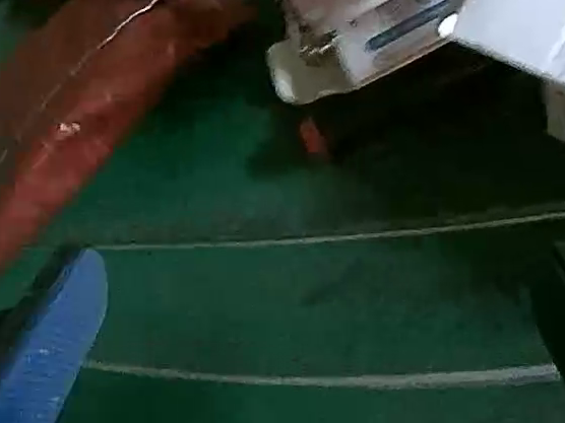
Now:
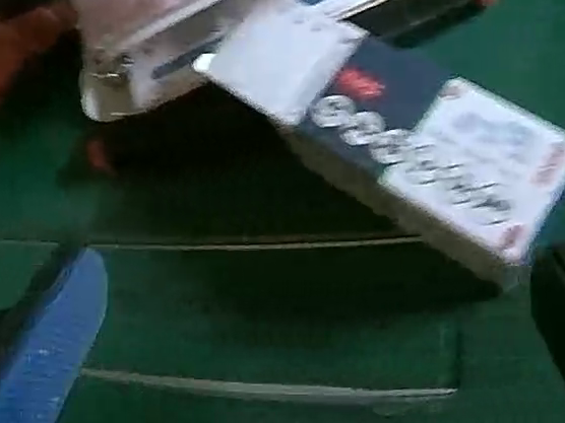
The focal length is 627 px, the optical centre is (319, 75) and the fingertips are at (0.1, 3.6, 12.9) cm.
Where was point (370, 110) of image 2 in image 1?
out of view
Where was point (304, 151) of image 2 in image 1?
[559, 115]
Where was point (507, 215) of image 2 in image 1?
out of view
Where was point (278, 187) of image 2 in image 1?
[507, 159]
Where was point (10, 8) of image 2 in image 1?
out of view
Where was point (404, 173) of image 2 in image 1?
out of view
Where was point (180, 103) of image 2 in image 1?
[401, 75]
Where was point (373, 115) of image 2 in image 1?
out of view
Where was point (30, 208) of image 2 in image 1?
[212, 205]
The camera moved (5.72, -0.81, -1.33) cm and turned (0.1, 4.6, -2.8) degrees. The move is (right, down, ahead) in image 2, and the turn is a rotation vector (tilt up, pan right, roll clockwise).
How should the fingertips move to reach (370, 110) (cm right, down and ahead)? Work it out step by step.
Match in image 1: out of view, so can't triangulate
Depth by eye ≈ 16.2 cm
Right of the camera = (x - centre x) · depth / focal length = (370 - 319) · 16.2 / 627 = 1.3 cm
Down from the camera = (y - centre y) · depth / focal length = (110 - 75) · 16.2 / 627 = 0.9 cm
Offset = (right, down, depth) - fingertips = (1.3, 0.9, 16.2) - (0.1, 3.6, 12.9) = (1.2, -2.7, 3.3) cm
Between the fingers? no
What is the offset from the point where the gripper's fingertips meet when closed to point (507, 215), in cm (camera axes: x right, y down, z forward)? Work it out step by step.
Match in image 1: out of view, so can't triangulate
Depth by eye ≈ 13.8 cm
Right of the camera ≈ 4.3 cm
Down from the camera ≈ 3.2 cm
Offset = (right, down, depth) - fingertips = (4.3, 3.2, 13.8) - (0.1, 3.6, 12.9) = (4.2, -0.4, 0.9) cm
Between the fingers? maybe
